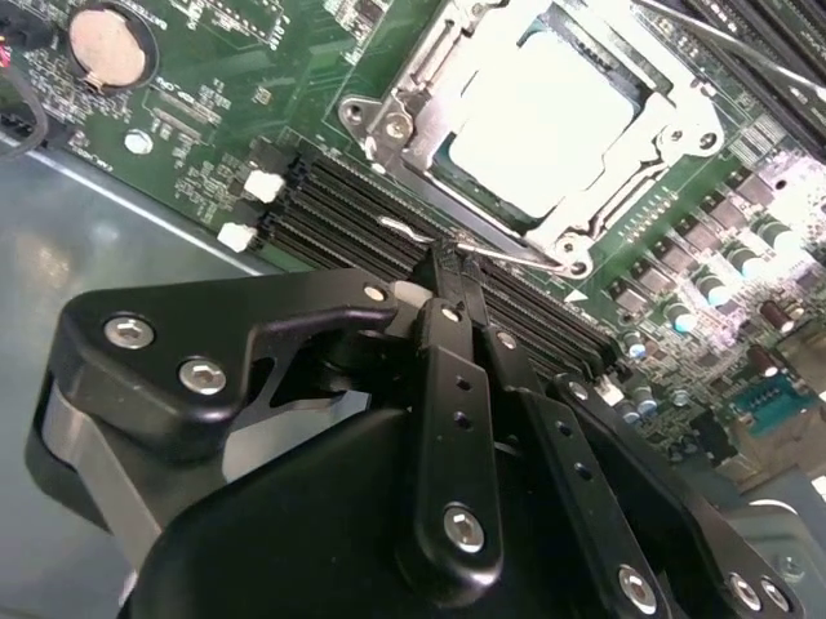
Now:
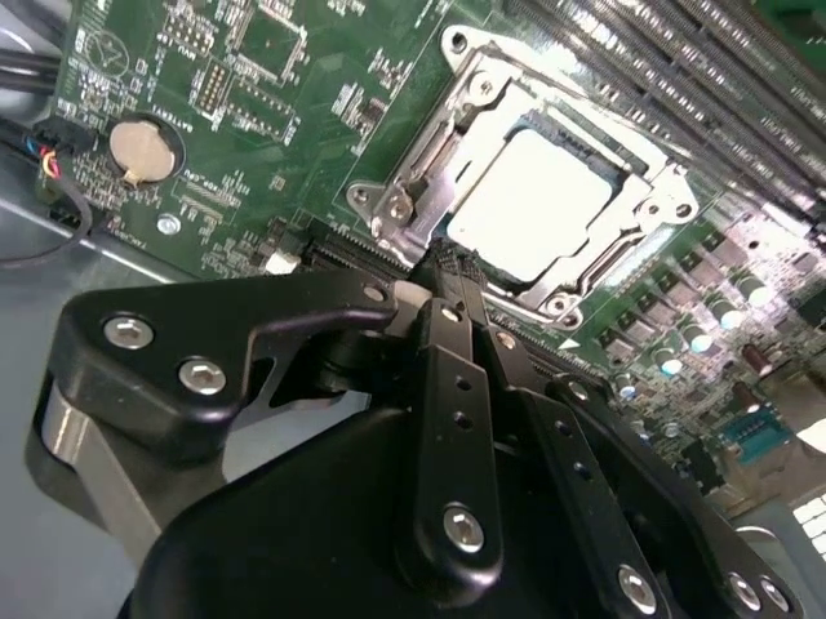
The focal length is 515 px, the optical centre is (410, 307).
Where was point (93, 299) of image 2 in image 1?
on the gripper
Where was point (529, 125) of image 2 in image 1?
[546, 29]
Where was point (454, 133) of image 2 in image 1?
[462, 36]
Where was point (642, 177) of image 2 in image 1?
[666, 97]
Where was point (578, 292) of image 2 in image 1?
[590, 233]
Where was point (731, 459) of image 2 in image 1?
[742, 430]
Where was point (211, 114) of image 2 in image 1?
[187, 7]
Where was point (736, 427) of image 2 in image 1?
[748, 395]
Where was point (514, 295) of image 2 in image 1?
[520, 235]
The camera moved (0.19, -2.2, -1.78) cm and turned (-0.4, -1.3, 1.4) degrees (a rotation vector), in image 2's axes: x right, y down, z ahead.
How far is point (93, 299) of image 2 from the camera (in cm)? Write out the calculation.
Same point in image 1: it moves with the camera, so can't triangulate
Depth by eye ≈ 7.2 cm
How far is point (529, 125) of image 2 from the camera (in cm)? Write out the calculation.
Same point in image 1: (546, 29)
Lens distortion: small
Without the rotation = (546, 29) rotated by (0.4, 1.3, -1.4) degrees = (552, 19)
Parallax in y = 19 - 125 = -106 px
Pixels from centre = 19 - 307 = -288 px
Depth = (focal length · move down - pixels from centre · move ahead) / parallax = (515 · (-2.2) - (-288) · (-1.78)) / (-106) = (-1133 - 512.64) / (-106) = -1645.64 / (-106) = 15.5 cm
